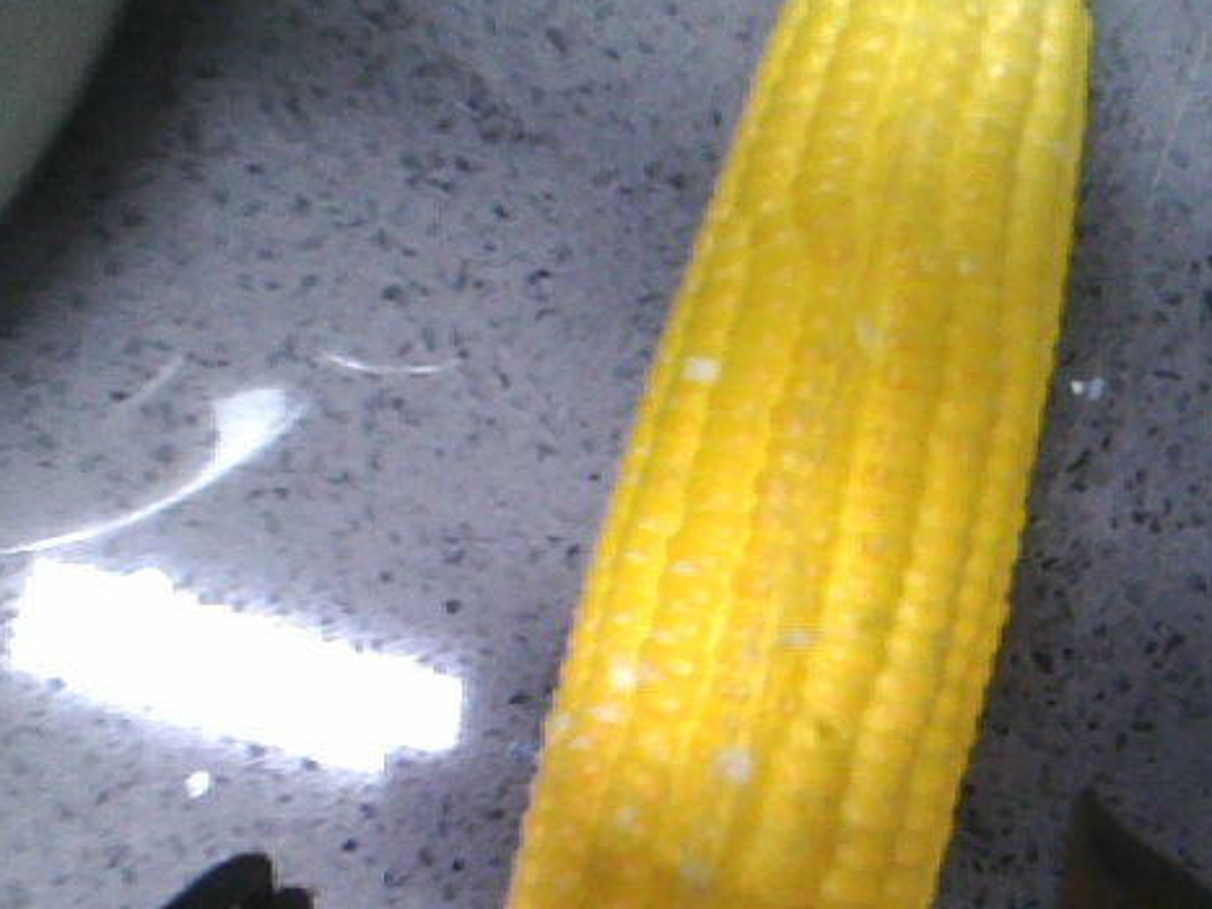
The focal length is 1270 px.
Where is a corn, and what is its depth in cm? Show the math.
Position in the image: (759, 728)
Opposite edges: (597, 549), (994, 641)
Apparent span = sqrt((994 - 597)^2 + (641 - 549)^2) = 408 px
Real span: about 4.7 cm
Distance from the camera = focal length * real span / apparent span = 1270 * 4.7 / 408 = 14.6 cm
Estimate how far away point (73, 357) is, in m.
0.185
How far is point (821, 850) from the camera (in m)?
0.138
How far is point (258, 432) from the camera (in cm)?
18.4
